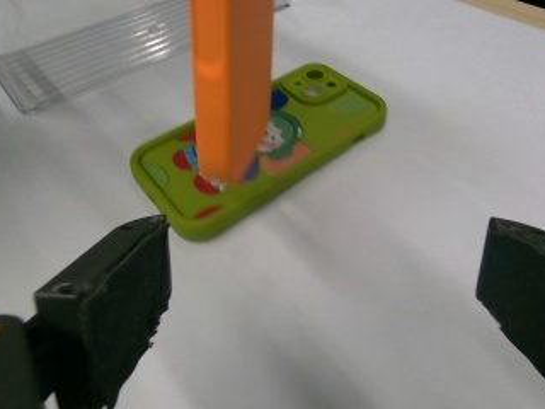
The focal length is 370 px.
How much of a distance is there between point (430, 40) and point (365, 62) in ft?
0.22

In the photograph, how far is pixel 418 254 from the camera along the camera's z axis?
177 mm

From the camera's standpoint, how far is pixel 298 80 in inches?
10.00

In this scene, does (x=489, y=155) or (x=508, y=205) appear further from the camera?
(x=489, y=155)

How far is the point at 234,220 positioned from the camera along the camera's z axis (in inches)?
7.51

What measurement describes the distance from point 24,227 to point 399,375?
202mm

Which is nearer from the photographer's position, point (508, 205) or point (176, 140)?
point (508, 205)

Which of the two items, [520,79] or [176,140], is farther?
[520,79]

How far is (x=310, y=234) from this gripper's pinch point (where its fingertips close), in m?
0.08

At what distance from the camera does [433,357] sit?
0.483 ft

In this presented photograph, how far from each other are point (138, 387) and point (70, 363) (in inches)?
3.95

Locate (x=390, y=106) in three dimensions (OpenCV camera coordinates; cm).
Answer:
(8.1, -6.7, 25.0)

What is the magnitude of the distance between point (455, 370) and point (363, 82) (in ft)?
0.66

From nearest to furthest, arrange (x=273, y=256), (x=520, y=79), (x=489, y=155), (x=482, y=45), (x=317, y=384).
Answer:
(x=317, y=384), (x=273, y=256), (x=489, y=155), (x=520, y=79), (x=482, y=45)

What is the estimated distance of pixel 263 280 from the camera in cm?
17.5

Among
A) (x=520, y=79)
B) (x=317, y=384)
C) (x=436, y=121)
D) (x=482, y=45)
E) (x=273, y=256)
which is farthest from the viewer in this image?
(x=482, y=45)

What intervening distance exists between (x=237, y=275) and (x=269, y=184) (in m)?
0.05

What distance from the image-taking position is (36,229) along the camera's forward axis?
0.20 meters

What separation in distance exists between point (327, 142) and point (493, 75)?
15.4 centimetres

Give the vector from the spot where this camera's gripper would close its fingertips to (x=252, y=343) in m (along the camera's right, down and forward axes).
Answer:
(-0.022, 0.052, 0.045)

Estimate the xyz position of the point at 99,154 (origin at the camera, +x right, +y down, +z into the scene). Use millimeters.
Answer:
(-108, -32, 237)

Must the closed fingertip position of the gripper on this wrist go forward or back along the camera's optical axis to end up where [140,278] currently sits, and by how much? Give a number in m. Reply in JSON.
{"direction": "back", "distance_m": 0.033}

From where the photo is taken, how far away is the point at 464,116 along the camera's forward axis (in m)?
0.24

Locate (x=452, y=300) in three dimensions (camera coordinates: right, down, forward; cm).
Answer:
(8.0, 4.3, 16.1)

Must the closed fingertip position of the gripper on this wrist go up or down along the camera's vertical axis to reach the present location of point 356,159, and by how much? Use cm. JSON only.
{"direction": "up", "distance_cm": 3.4}

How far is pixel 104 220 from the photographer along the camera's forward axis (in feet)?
0.67

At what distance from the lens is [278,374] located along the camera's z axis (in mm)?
148
